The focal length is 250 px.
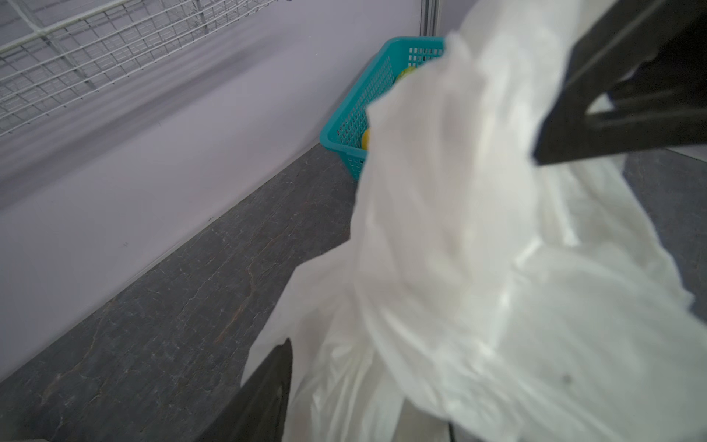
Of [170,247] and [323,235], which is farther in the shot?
[170,247]

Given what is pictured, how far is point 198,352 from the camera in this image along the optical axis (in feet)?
1.121

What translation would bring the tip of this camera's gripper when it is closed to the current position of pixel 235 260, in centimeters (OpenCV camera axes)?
(-20.4, 1.6, 32.0)

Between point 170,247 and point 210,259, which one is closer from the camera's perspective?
point 210,259

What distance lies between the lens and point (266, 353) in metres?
0.179

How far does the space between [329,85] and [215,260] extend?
0.402 metres

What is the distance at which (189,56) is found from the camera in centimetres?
35.6

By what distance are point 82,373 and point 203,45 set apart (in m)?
0.468

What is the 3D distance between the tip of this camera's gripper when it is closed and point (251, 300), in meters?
0.326

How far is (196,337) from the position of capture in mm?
353

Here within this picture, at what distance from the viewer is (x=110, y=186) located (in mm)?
363

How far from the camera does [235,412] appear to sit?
0.066 m

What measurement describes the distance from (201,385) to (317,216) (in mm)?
270

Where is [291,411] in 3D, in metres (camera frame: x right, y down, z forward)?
(-0.024, 0.066, 0.091)

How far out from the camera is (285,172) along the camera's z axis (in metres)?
0.515

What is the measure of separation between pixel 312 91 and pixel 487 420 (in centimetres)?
56.0

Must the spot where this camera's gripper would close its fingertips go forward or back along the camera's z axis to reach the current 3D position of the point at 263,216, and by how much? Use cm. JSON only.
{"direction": "forward", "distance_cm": 36.4}

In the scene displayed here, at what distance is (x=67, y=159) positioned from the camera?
320 mm

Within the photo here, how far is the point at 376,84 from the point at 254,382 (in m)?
0.522

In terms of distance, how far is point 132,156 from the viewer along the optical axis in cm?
36.5

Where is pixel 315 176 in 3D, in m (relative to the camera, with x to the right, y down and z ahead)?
(-0.084, -0.077, 0.495)

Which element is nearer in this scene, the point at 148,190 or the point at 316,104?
the point at 148,190

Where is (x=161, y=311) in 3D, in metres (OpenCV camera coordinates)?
(-0.304, 0.135, 0.383)

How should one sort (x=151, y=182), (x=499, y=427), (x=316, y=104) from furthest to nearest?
1. (x=316, y=104)
2. (x=151, y=182)
3. (x=499, y=427)

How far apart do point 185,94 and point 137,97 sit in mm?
58

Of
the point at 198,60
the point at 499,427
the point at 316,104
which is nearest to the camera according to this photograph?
the point at 499,427

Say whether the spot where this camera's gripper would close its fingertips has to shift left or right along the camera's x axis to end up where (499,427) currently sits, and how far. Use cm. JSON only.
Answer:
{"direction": "right", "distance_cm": 3.4}
